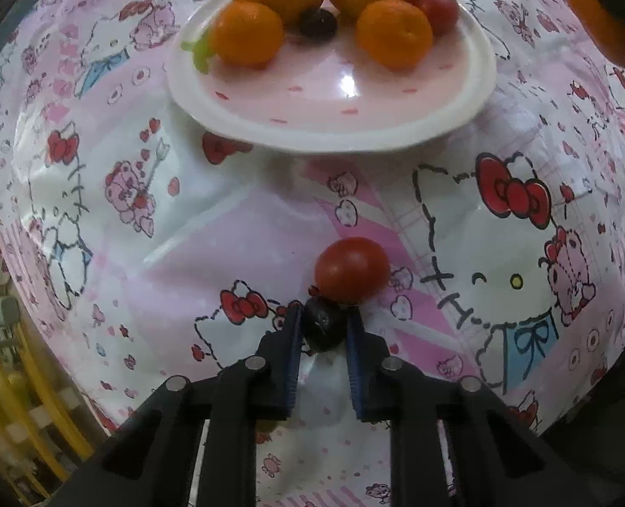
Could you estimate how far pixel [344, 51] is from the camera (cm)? I'd say 12.5 cm.
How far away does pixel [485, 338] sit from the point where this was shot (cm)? Estimated at 11.3 cm.
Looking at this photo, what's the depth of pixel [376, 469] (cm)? Pixel [376, 469] sits about 11.0 cm away.
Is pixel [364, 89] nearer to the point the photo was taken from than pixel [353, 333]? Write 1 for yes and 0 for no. 0
